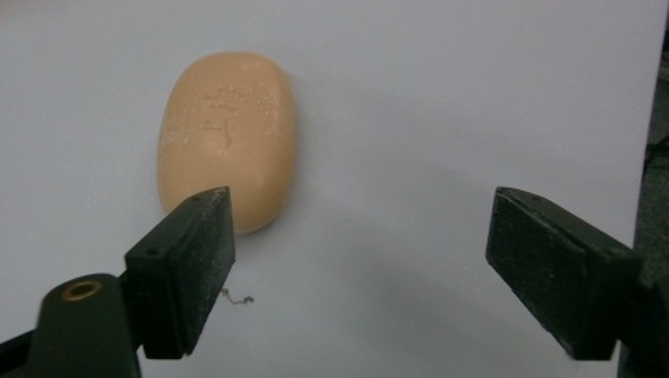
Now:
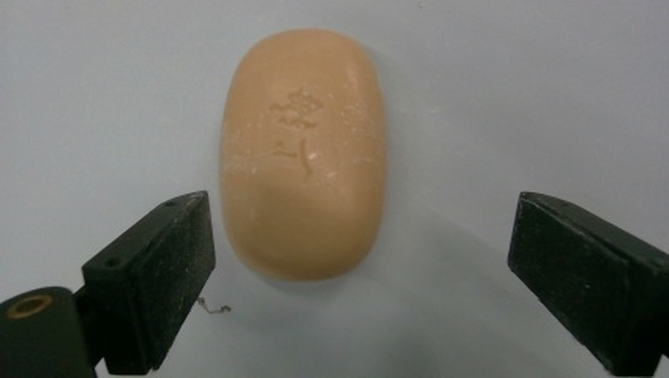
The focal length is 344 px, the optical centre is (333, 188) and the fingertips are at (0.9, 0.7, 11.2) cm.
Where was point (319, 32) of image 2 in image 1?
[245, 51]
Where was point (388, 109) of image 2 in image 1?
[303, 113]
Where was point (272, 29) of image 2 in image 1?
[209, 51]
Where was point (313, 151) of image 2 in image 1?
[234, 126]
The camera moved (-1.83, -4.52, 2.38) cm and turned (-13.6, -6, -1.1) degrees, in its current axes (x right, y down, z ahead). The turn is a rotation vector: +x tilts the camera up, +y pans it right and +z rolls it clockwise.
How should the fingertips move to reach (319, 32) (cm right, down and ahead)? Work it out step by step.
Match in image 1: (245, 51)
Lens distortion: small
Corrected for the turn = (245, 51) rotated by (13.6, 6, 1.1) degrees = (277, -53)
Parallax in y = -53 − 32 = -85 px
Pixels from centre = -53 − 188 = -241 px
Depth = (focal length × move down − pixels from centre × move ahead) ÷ parallax = (344 × (-4.52) − (-241) × 2.38) ÷ (-85) = (-1554.88 − (-573.58)) ÷ (-85) = -981.3 ÷ (-85) = 11.5 cm
Right of the camera = (x − centre x) × depth ÷ focal length = (319 − 333) × 11.5 ÷ 344 = -0.5 cm
Down from the camera = (y − centre y) × depth ÷ focal length = (32 − 188) × 11.5 ÷ 344 = -5.2 cm
From the fingertips = (right, down, depth) − fingertips = (-0.5, -5.2, 11.5) − (0.9, 0.7, 11.2) = (-1.4, -5.9, 0.3) cm
Between the fingers? no
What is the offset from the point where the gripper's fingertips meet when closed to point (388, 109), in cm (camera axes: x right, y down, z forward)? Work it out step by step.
Match in image 1: (303, 113)
Lens distortion: small
Corrected for the turn = (303, 113) rotated by (13.6, 6, 1.1) degrees = (341, 21)
Parallax in y = 21 − 109 = -88 px
Pixels from centre = 21 − 188 = -167 px
Depth = (focal length × move down − pixels from centre × move ahead) ÷ parallax = (344 × (-4.52) − (-167) × 2.38) ÷ (-88) = (-1554.88 − (-397.46)) ÷ (-88) = -1157.42 ÷ (-88) = 13.2 cm
Right of the camera = (x − centre x) × depth ÷ focal length = (388 − 333) × 13.2 ÷ 344 = 2.1 cm
Down from the camera = (y − centre y) × depth ÷ focal length = (109 − 188) × 13.2 ÷ 344 = -3.0 cm
From the fingertips = (right, down, depth) − fingertips = (2.1, -3.0, 13.2) − (0.9, 0.7, 11.2) = (1.2, -3.7, 2.0) cm
Between the fingers? no
